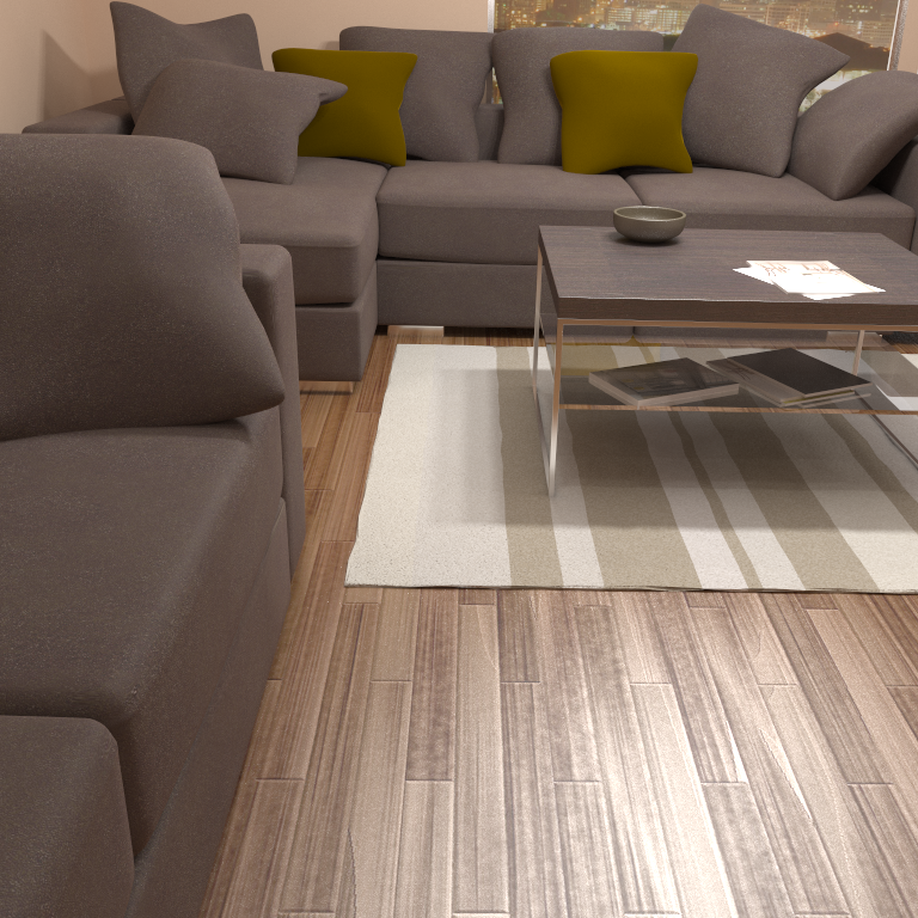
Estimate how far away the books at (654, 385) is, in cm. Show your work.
Endpoints: (589, 374), (738, 392)
True size ~ 41.3 cm
Size in pixels = sqrt((738 - 589)**2 + (392 - 374)**2) = 150 px
Focal length ~ 1060 px
Depth = focal length * true size / size in pixels = 1060 * 41.3 / 150 = 291.9 cm
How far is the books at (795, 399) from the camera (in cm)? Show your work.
Endpoints: (724, 375), (857, 386)
True size ~ 37.6 cm
Size in pixels = sqrt((857 - 724)**2 + (386 - 375)**2) = 133 px
Depth = focal length * true size / size in pixels = 1060 * 37.6 / 133 = 299.7 cm
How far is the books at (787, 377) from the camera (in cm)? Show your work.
Endpoints: (708, 364), (867, 383)
True size ~ 45.2 cm
Size in pixels = sqrt((867 - 708)**2 + (383 - 364)**2) = 160 px
Depth = focal length * true size / size in pixels = 1060 * 45.2 / 160 = 299.4 cm
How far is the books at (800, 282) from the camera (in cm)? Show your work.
Endpoints: (734, 269), (883, 291)
True size ~ 40.5 cm
Size in pixels = sqrt((883 - 734)**2 + (291 - 269)**2) = 151 px
Depth = focal length * true size / size in pixels = 1060 * 40.5 / 151 = 284.3 cm
